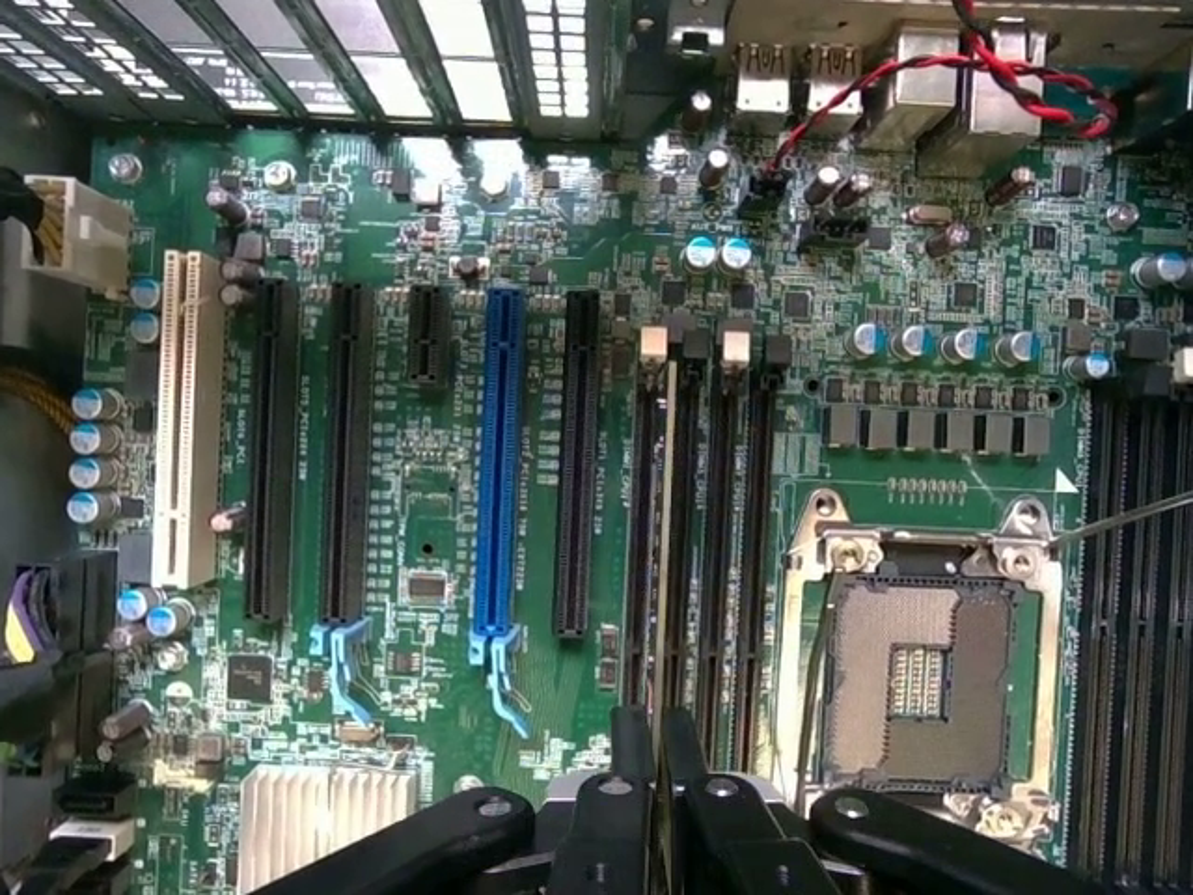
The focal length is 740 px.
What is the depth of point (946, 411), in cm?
19.5
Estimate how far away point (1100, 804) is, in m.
0.200
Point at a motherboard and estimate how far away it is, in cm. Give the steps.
Pixel: (511, 439)
Opposite edges: (73, 511), (1082, 511)
Span in pixels = 1082 - 73 = 1009 px
Real span ~ 27.1 cm
Depth = focal length * real span / span in pixels = 740 * 27.1 / 1009 = 19.9 cm
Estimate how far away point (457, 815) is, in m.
0.090
